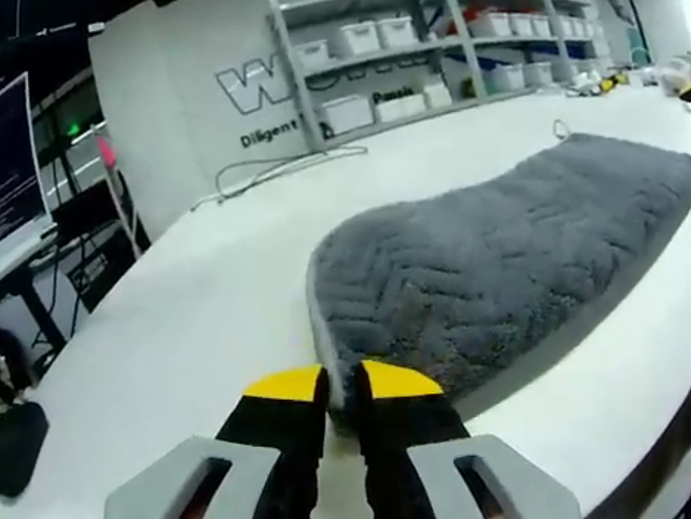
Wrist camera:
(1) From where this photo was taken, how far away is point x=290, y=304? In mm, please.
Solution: Maybe 238 millimetres.
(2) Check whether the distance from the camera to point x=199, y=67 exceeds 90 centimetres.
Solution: yes
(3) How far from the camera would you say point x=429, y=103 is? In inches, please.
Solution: Close to 97.7 inches.
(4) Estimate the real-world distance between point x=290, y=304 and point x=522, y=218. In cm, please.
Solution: ~17.6 centimetres
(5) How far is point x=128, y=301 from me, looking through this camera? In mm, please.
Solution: Roughly 342 millimetres from the viewpoint.
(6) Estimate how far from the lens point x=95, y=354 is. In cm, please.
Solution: About 23.8 centimetres.
